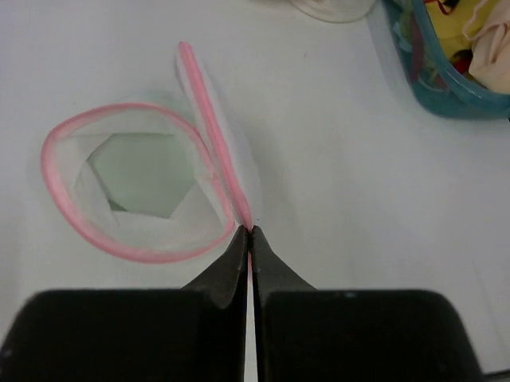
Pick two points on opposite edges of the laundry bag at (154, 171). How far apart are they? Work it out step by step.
Actual span ~ 20.7 cm
Endpoints: (109, 104), (207, 251)
Span in the image = sqrt((207 - 109)**2 + (251 - 104)**2) = 177 px
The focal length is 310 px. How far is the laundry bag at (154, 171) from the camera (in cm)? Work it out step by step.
Distance = focal length * actual span / span in the image = 310 * 20.7 / 177 = 36.3 cm
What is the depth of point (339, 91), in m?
0.424
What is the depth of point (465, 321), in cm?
34.7
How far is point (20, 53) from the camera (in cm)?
38.3
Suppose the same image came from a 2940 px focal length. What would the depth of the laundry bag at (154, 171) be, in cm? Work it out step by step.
Distance = focal length * actual span / span in the image = 2940 * 20.7 / 177 = 343.8 cm
